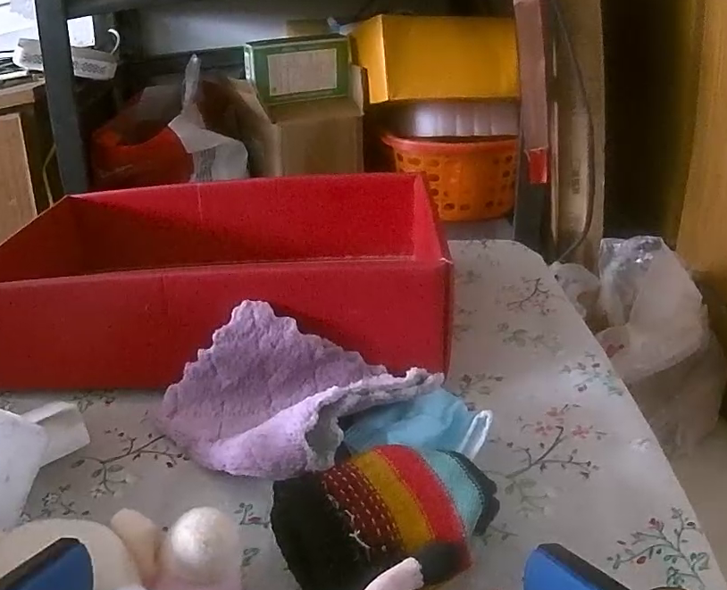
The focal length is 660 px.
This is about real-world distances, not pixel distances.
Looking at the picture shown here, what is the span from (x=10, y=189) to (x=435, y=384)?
651mm

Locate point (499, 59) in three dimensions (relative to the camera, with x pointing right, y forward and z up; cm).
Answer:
(17.6, 80.8, 30.5)

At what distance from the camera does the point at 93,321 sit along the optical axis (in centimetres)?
33.4

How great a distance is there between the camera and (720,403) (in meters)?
0.75

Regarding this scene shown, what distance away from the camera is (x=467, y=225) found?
919mm

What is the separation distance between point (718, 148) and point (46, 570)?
86.4 centimetres

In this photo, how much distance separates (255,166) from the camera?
35.11 inches

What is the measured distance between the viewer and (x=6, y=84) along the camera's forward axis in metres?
0.77

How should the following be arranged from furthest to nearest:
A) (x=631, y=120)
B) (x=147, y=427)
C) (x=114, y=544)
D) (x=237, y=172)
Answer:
(x=631, y=120)
(x=237, y=172)
(x=147, y=427)
(x=114, y=544)

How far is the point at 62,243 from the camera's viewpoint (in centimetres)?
46.9

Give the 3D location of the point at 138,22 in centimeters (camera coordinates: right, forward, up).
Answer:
(-36.6, 102.2, 47.5)

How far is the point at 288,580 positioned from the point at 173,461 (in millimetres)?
96

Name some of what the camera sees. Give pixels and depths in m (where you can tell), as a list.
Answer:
- striped knit hat (384, 506): 0.234 m
- empty red box (214, 301): 0.329 m
- purple cloth (268, 408)

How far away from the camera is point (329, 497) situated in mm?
242

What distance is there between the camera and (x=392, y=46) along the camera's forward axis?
777 millimetres

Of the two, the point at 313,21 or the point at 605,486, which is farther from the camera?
the point at 313,21

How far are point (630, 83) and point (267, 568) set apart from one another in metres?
0.97

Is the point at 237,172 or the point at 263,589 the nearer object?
the point at 263,589
